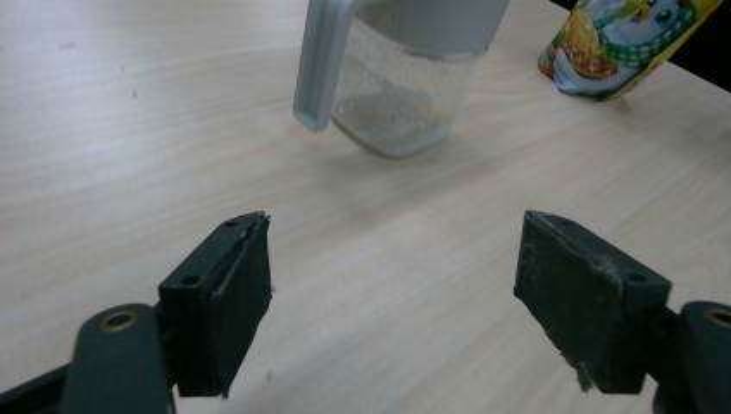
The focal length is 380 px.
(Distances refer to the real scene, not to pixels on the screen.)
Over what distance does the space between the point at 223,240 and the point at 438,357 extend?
4.17 inches

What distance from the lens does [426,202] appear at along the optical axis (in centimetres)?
20.8

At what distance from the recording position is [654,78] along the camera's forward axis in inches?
16.92

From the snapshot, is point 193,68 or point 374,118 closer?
point 374,118

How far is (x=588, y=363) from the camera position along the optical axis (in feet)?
0.24

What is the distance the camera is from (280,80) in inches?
10.25

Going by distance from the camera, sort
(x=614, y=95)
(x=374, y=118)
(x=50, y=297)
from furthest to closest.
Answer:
1. (x=614, y=95)
2. (x=374, y=118)
3. (x=50, y=297)

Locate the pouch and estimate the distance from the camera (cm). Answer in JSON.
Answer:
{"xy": [624, 43], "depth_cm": 30.0}

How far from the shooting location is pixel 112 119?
0.20 metres

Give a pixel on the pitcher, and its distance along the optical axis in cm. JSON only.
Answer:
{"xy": [406, 73], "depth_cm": 19.8}

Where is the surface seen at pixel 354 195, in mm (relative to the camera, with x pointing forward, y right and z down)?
(200, -6, -6)

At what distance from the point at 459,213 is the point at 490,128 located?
0.10m

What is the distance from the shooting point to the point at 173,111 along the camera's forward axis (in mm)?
214

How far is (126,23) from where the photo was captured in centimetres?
26.6

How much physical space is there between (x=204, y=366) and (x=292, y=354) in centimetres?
7.7

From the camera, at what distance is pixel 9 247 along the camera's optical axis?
142 millimetres

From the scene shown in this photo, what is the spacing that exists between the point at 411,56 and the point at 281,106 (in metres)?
0.09

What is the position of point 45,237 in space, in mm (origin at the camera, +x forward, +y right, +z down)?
(148, -127, 12)

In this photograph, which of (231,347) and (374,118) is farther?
(374,118)
